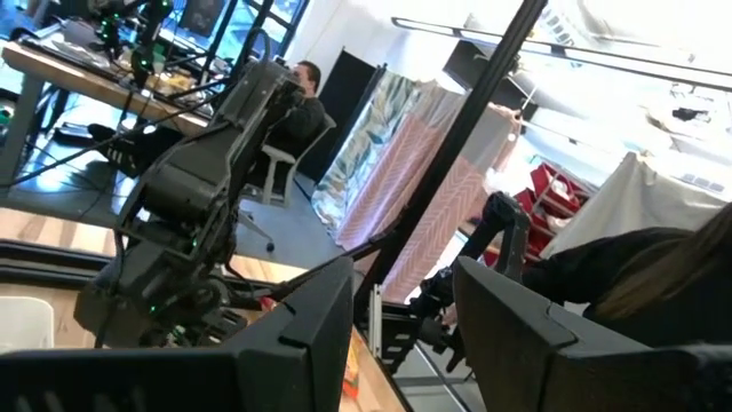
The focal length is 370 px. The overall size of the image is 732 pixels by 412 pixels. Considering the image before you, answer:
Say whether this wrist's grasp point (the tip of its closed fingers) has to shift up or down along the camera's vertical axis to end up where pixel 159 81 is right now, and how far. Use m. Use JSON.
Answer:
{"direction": "up", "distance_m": 0.545}

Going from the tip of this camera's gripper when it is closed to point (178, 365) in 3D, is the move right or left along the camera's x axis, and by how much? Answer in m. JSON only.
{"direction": "left", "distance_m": 0.028}

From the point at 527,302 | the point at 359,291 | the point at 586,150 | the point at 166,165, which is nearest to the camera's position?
the point at 527,302

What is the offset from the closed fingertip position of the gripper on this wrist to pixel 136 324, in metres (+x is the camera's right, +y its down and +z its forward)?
(-0.222, 0.085, 0.224)

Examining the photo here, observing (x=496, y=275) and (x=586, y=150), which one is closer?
(x=496, y=275)

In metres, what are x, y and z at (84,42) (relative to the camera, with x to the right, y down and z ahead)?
(-1.137, -0.666, 1.458)

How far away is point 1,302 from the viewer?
381mm

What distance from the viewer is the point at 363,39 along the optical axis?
3.234 metres

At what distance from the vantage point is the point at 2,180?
1.242m

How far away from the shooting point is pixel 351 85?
2.841 meters

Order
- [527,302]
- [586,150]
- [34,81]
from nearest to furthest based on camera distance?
[527,302], [34,81], [586,150]

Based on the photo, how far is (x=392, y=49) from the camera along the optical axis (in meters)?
3.322

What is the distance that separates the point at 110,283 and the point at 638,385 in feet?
1.237

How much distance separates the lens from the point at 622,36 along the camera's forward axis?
7.549ft

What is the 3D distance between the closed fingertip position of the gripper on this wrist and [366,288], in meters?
0.646

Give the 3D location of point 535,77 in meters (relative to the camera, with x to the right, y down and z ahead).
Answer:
(1.213, -0.969, 2.687)

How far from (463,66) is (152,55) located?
2.520 metres

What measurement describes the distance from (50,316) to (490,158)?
144.8cm

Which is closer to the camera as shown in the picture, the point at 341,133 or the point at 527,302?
the point at 527,302

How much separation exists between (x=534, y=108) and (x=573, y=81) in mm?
325

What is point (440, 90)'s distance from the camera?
207.6 cm

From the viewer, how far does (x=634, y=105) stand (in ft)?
7.638

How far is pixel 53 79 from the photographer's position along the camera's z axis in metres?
1.207

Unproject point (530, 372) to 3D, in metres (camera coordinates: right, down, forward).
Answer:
(0.029, 0.029, 0.065)

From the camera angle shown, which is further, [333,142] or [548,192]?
[333,142]

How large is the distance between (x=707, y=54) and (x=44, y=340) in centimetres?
282.5

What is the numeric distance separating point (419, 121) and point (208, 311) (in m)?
1.880
